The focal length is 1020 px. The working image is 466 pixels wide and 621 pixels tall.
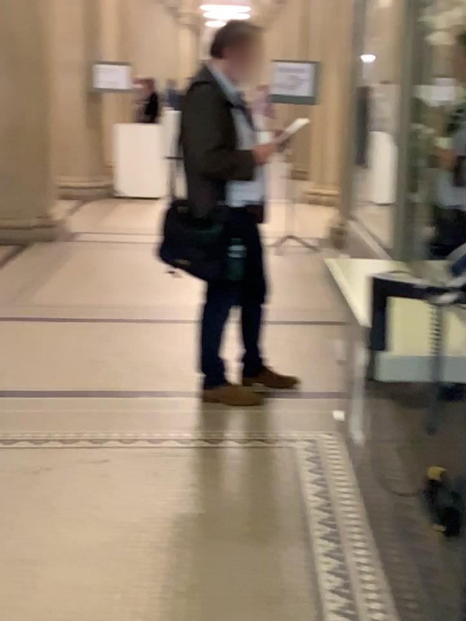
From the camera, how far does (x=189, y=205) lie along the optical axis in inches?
191

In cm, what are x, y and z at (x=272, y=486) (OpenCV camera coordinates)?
(15, 69, 403)

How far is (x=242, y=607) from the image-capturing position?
120 inches

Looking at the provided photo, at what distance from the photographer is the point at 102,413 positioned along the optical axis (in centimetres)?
488

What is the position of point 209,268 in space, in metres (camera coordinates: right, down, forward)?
(-0.11, -0.20, 4.86)

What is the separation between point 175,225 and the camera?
16.0ft

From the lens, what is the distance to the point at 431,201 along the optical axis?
3.64 metres

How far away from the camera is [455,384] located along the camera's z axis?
2.10 m

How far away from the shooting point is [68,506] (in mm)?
3814

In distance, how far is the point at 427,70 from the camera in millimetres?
3616

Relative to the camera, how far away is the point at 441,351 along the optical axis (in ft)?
6.71

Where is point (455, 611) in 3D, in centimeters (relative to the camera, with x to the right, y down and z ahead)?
(51, 69, 230)
